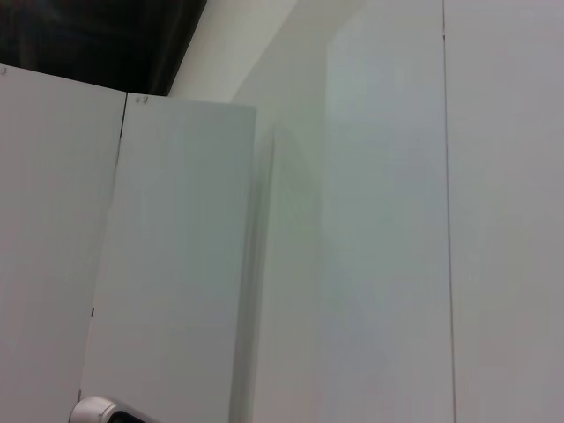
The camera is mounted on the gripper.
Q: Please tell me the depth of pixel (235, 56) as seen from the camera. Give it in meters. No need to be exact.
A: The depth is 1.66 m.
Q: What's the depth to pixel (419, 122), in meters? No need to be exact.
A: 0.72 m.
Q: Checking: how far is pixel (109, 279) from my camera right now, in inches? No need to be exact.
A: 50 in from the camera.
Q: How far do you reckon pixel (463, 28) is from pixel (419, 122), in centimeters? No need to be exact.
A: Roughly 13 cm.
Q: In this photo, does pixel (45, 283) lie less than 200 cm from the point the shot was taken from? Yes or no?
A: yes
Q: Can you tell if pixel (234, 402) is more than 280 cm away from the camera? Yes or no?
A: no
